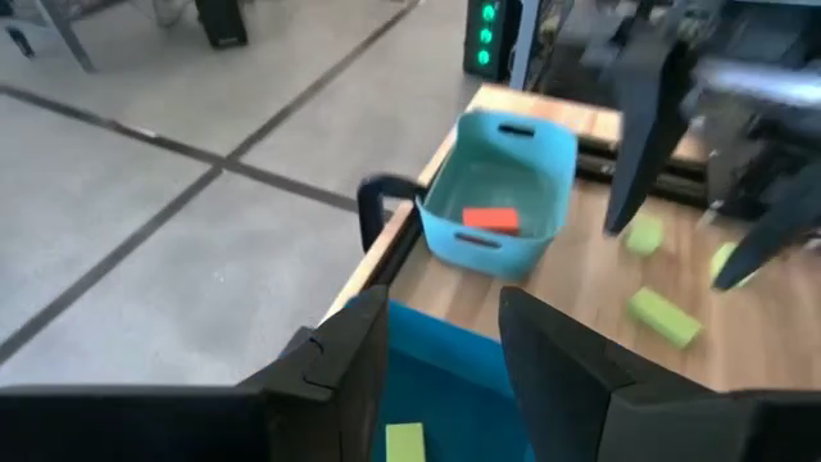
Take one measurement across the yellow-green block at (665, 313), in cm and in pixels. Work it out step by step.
Physical size ~ 3.1 cm
Edges: (655, 329), (673, 304)
Size in pixels = sqrt((673 - 655)**2 + (329 - 304)**2) = 31 px
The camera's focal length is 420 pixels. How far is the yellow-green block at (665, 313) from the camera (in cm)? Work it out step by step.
Distance = focal length * physical size / size in pixels = 420 * 3.1 / 31 = 42.0 cm
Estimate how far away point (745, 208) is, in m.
0.488
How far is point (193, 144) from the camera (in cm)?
210.8
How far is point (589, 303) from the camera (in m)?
0.429
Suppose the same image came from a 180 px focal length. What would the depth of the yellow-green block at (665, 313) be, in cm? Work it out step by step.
Distance = focal length * physical size / size in pixels = 180 * 3.1 / 31 = 18.0 cm
